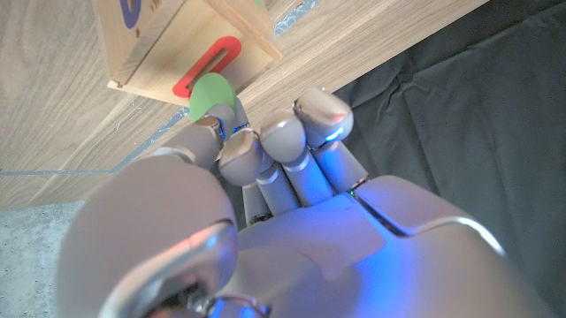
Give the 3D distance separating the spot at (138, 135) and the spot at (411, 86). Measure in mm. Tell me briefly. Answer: The spot at (138, 135) and the spot at (411, 86) are 567 millimetres apart.
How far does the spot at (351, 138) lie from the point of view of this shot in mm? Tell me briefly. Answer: Looking through the camera, the spot at (351, 138) is about 498 millimetres away.
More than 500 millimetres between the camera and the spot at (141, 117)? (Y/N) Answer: N
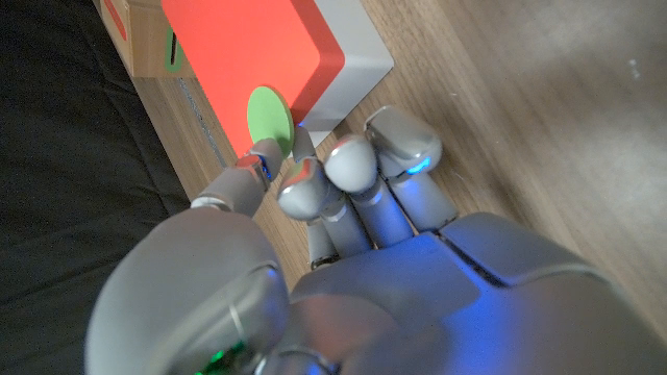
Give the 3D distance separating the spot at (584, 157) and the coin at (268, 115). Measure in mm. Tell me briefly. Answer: The spot at (584, 157) and the coin at (268, 115) are 179 millimetres apart.
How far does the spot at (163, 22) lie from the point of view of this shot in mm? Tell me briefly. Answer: Looking through the camera, the spot at (163, 22) is about 262 millimetres away.
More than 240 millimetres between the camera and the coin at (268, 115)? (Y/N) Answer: N
